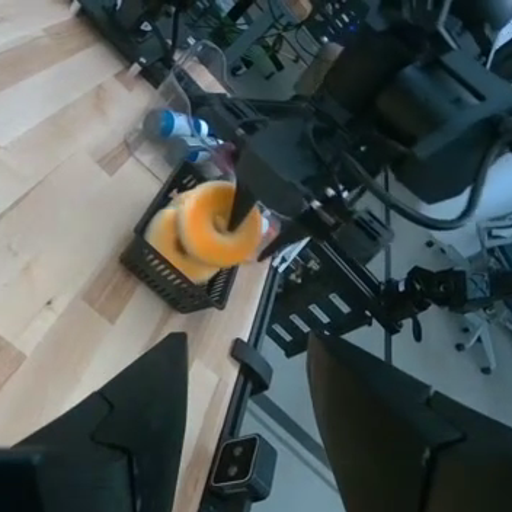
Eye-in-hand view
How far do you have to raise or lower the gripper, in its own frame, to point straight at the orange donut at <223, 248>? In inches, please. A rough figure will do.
3 in down
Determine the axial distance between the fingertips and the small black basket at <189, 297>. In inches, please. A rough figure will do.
about 13 in
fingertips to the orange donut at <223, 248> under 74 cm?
yep
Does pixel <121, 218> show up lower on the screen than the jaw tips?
nope
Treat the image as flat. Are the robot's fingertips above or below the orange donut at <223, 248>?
below
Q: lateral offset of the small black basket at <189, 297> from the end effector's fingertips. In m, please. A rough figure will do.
0.03 m to the left
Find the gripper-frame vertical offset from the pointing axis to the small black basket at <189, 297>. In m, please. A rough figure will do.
0.13 m down
